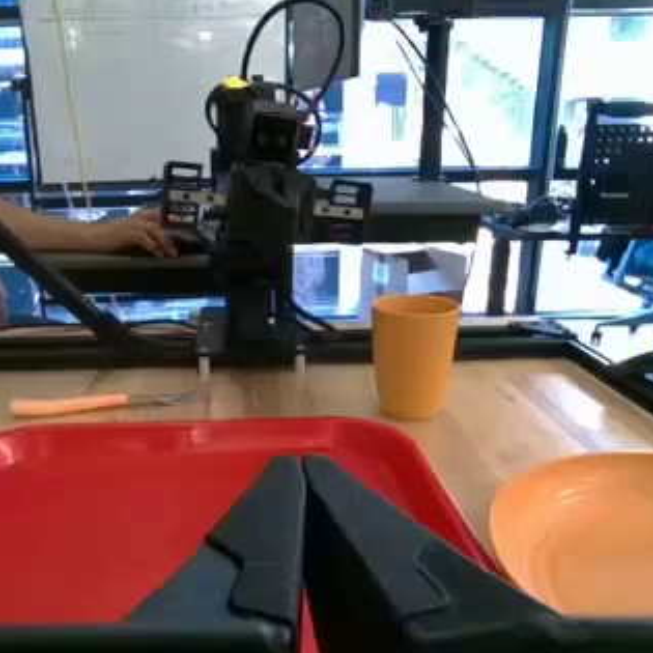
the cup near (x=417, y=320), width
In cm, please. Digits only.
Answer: 7
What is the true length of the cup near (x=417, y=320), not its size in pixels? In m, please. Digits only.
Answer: 0.12
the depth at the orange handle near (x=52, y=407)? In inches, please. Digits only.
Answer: 25
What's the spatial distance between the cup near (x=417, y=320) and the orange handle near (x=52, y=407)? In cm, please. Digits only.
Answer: 35
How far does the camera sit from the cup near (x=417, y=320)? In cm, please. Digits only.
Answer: 58
